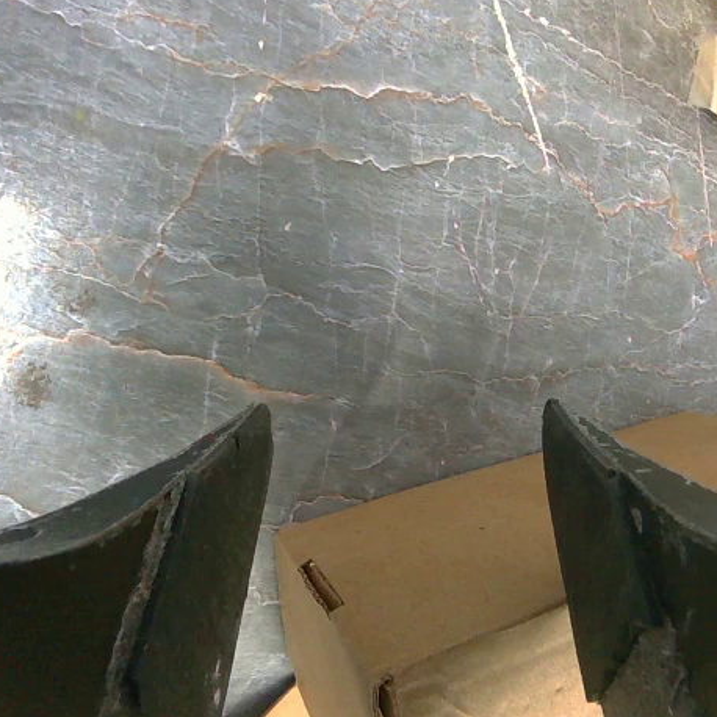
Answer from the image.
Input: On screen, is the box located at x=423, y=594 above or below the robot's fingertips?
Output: below
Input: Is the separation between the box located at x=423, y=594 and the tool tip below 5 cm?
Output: yes
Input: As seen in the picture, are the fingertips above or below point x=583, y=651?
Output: above
